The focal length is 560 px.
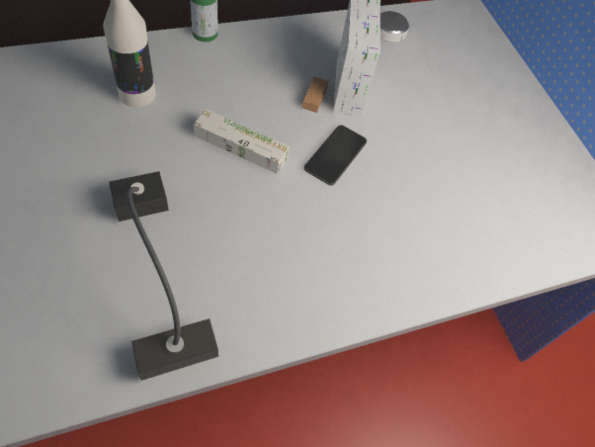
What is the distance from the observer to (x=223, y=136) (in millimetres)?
1130

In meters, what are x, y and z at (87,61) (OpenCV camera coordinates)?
(-0.465, -0.359, 1.249)

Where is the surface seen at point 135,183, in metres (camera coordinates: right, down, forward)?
(-0.295, -0.074, 1.040)

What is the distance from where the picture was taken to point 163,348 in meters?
0.900

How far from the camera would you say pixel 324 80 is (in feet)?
4.139

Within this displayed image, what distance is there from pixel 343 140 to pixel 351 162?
0.183 feet

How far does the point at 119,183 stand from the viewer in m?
1.042

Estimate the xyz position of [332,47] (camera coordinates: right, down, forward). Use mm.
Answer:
(86, -430, 1357)

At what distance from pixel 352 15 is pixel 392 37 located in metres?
0.264

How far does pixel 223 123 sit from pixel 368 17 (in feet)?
1.214

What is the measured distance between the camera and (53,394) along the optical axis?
889 millimetres

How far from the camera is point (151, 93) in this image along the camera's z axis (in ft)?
3.908

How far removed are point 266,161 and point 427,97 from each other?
1.456 feet

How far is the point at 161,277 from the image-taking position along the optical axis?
845mm

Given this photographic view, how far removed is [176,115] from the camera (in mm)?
1197

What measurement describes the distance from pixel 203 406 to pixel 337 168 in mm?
813

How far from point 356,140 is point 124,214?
19.62 inches

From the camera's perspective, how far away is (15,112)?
3.797 feet
